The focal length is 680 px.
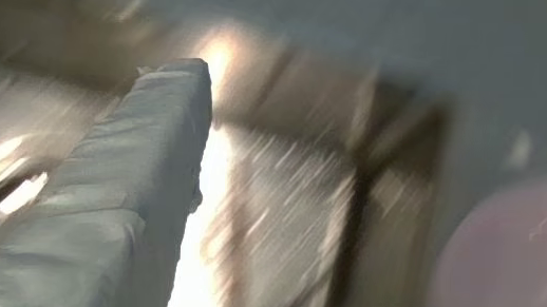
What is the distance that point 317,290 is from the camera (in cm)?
54.8

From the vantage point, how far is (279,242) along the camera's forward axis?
559mm

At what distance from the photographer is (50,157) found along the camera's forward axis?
56.5 centimetres

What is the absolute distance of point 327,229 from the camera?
0.560 metres

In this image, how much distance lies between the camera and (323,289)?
547 millimetres
